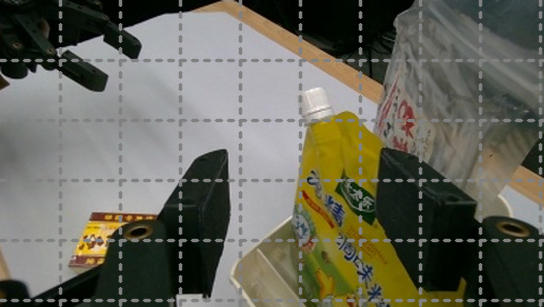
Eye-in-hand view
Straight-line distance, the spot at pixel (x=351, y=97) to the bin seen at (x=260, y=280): 0.333 m.
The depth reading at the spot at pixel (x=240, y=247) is 0.342 m.
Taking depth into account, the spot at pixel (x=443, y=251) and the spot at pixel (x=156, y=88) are 0.511 m apart.
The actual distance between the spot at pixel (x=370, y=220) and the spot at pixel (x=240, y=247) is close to 0.197 m.
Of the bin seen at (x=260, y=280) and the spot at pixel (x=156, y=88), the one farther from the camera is the spot at pixel (x=156, y=88).
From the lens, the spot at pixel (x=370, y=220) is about 0.179 m away.
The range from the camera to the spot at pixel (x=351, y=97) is 0.514 m.
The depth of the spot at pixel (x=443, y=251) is 0.072 m.
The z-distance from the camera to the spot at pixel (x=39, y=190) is 0.379 m.
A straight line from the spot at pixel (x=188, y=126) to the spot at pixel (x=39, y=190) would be 0.196 m long.
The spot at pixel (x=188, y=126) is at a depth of 0.456 m.
